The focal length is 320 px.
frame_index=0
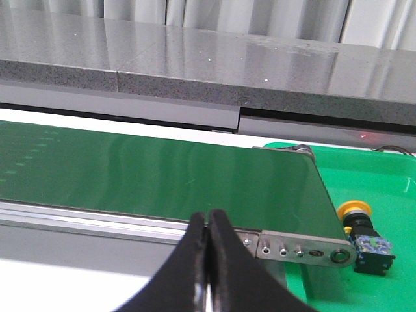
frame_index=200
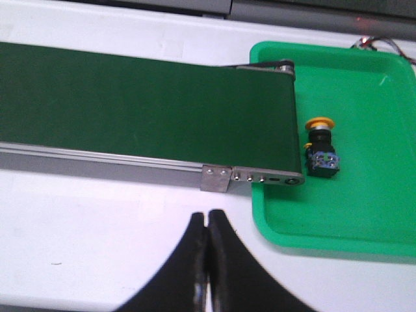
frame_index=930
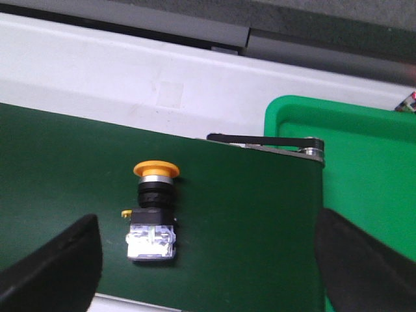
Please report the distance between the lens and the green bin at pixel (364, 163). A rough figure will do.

About 15 inches

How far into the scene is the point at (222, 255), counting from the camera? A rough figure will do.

About 10 inches

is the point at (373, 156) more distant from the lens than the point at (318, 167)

Yes

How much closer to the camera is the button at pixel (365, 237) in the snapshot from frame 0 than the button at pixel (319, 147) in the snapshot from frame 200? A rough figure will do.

3 inches

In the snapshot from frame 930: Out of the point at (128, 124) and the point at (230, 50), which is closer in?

The point at (128, 124)

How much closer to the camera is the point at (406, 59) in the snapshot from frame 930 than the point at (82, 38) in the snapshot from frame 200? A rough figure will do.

4 inches

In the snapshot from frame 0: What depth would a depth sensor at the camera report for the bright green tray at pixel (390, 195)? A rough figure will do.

About 18 inches

